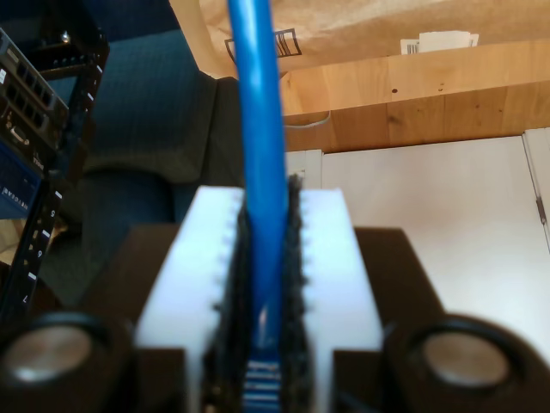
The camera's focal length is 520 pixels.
Q1. What's the camera's distance to the surface at (336,79)? Reply in plain English.
A1. 0.732 metres from the camera.

Q2. What's the camera's distance to the surface at (435,150)? Reply in plain English.
A2. 2.248 metres from the camera.

Q3. What's the camera's distance to the surface at (342,89)? Reply in plain English.
A3. 0.754 metres from the camera.

Q4. What's the camera's distance to the surface at (115,160)? Reply in plain English.
A4. 1.184 metres from the camera.

Q5. What's the camera's distance to the surface at (106,163)? Reply in plain English.
A5. 1.200 metres from the camera.

Q6. What's the camera's distance to the surface at (343,314)? Reply in plain English.
A6. 0.072 metres from the camera.

